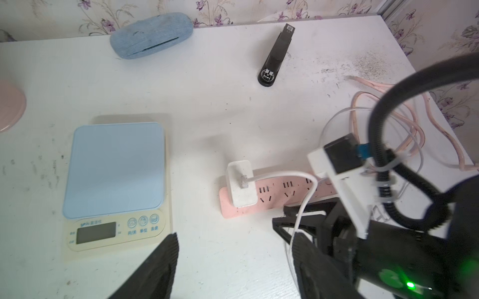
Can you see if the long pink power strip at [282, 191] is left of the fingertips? No
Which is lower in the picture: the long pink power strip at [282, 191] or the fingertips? The fingertips
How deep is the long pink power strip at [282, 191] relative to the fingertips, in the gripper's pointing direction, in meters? 0.15
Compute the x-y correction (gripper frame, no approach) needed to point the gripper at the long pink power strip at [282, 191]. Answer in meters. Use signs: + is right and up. (0.07, -0.10)
